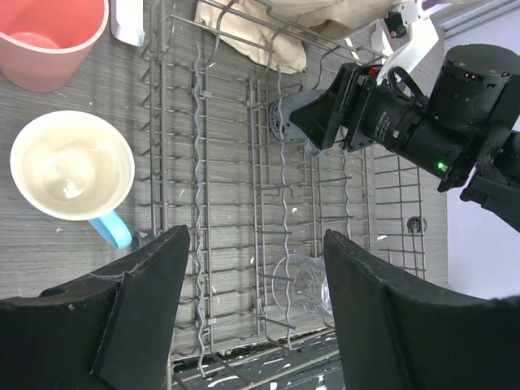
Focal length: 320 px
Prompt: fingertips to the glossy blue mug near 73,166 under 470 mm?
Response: Yes

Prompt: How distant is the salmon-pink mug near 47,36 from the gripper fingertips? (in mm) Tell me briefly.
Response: Close to 316 mm.

